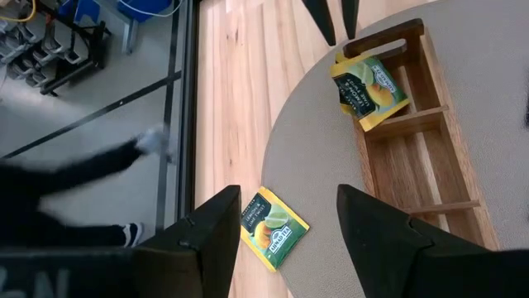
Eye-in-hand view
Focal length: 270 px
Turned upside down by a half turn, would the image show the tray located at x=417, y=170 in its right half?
no
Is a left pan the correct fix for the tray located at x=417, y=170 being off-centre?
no
